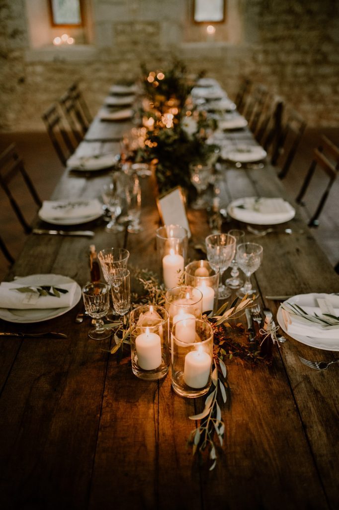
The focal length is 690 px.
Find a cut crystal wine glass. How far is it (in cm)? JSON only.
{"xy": [221, 256], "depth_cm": 172.5}
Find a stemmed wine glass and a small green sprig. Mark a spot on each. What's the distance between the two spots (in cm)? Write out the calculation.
Stemmed wine glass: at (112, 268), depth: about 164.5 cm
Small green sprig: at (210, 416), depth: about 133.9 cm
Difference across the image: about 35.5 cm
Depth difference = 164.5 - 133.9 = 30.6 cm
Total distance = sqrt(difference across the image^2 + depth difference^2) = sqrt(35.5^2 + 30.6^2) = 46.9 cm
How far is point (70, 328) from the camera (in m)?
1.607
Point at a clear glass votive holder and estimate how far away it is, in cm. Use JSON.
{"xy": [191, 357], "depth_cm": 138.1}
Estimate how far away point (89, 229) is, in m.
2.091
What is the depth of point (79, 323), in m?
1.621
